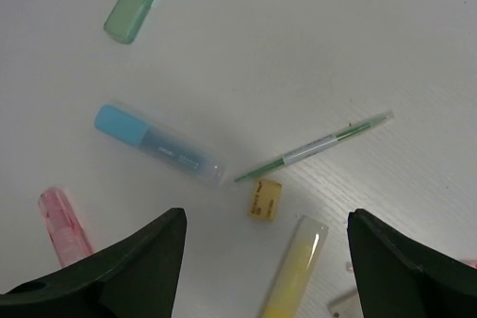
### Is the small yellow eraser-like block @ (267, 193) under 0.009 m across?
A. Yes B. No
B.

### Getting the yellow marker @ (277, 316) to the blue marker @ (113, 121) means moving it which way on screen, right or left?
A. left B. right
A.

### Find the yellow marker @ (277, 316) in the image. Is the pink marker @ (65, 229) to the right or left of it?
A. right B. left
B.

